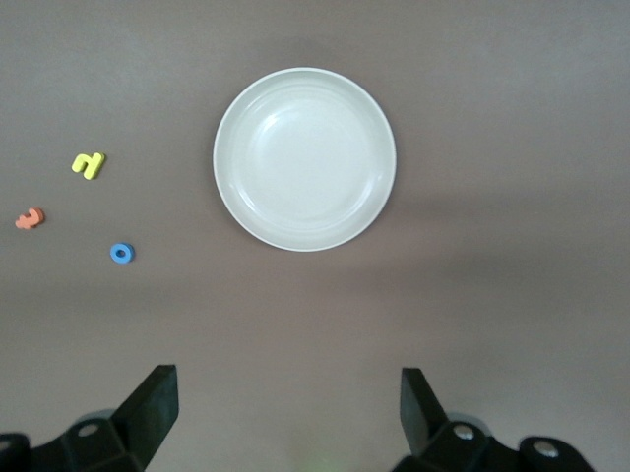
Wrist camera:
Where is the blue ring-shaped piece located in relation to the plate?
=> The blue ring-shaped piece is to the lower left of the plate.
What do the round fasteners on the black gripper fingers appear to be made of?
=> Metal.
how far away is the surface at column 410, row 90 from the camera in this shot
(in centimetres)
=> Approx. 42.1 centimeters.
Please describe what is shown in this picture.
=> A round white plate and three small coloured pieces, one yellow, one orange and one blue, rest on a plain greyish surface, with two black gripper fingers visible at the bottom edge.
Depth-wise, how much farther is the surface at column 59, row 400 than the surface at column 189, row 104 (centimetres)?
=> Approx. 10.6 centimeters.
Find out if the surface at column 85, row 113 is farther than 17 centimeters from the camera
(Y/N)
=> Y.
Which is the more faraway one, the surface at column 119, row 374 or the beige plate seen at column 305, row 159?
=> The surface at column 119, row 374.
